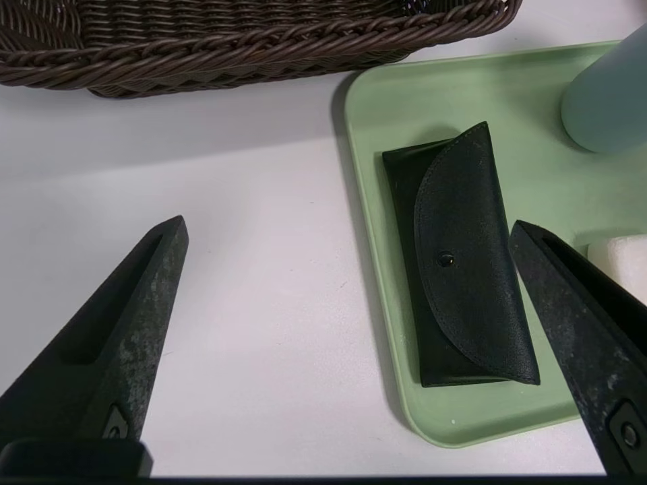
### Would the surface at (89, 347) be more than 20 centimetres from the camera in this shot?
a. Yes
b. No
b

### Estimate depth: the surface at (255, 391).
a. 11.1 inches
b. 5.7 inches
a

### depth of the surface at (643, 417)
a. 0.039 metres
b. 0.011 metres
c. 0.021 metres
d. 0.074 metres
d

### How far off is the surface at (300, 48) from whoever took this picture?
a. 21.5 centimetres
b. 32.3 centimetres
a

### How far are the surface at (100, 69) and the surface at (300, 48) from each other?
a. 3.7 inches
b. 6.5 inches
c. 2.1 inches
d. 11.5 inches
a

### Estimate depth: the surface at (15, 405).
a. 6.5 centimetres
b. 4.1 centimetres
a

